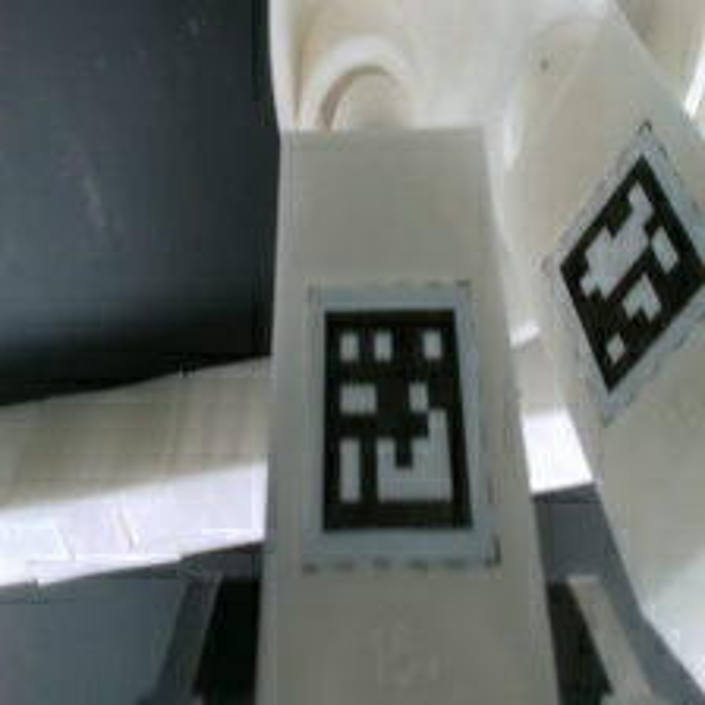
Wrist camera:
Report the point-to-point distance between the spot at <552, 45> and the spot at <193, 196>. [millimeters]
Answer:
106 millimetres.
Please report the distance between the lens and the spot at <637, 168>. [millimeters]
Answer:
99 millimetres.
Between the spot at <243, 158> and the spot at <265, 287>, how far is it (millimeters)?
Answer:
27 millimetres.
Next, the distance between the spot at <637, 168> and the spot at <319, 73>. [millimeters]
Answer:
68 millimetres.
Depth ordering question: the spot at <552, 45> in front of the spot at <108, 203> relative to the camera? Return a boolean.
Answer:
True
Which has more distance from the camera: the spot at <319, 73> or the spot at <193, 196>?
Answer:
The spot at <193, 196>.
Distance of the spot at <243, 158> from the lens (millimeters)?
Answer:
151 millimetres.
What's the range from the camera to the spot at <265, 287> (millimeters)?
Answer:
168 millimetres.
